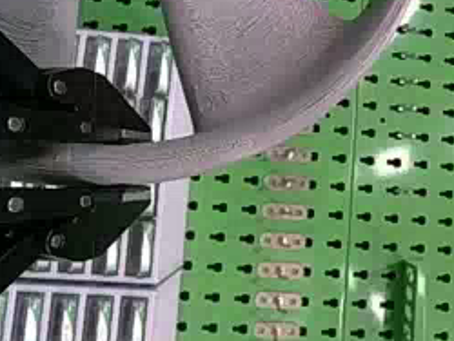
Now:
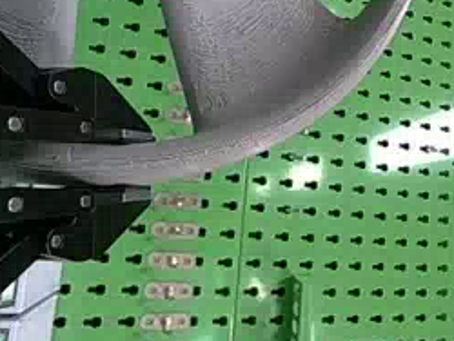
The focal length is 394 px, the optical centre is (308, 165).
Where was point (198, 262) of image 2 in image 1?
[308, 243]
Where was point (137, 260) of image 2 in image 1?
[250, 239]
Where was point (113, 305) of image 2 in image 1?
[229, 283]
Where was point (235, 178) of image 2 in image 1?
[341, 159]
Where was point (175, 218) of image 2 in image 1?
[284, 199]
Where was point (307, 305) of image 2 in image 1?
[420, 291]
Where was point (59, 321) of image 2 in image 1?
[183, 295]
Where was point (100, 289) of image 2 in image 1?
[218, 266]
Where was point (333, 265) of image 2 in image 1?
[446, 250]
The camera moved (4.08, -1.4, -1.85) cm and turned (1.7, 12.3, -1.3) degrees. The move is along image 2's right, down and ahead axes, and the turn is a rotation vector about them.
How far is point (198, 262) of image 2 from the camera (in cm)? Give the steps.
Same point in image 1: (308, 243)
Lens distortion: small
Without the rotation = (308, 243) rotated by (-1.7, -12.3, 1.3) degrees = (220, 256)
Disparity in x = 220 - 198 = 22 px
Pixels from centre = 220 - 308 = -88 px
Depth = (focal length * move right - pixels from centre * move ahead) / disparity = (394 * 4.08 - (-88) * (-1.85)) / 22 = (1607.52 - 162.8) / 22 = 1444.72 / 22 = 65.7 cm
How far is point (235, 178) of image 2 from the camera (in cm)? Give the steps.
Same point in image 1: (341, 159)
Lens distortion: small
Without the rotation = (341, 159) rotated by (-1.7, -12.3, 1.3) degrees = (256, 171)
Disparity in x = 256 - 235 = 21 px
Pixels from centre = 256 - 308 = -52 px
Depth = (focal length * move right - pixels from centre * move ahead) / disparity = (394 * 4.08 - (-52) * (-1.85)) / 21 = (1607.52 - 96.2) / 21 = 1511.32 / 21 = 72.0 cm
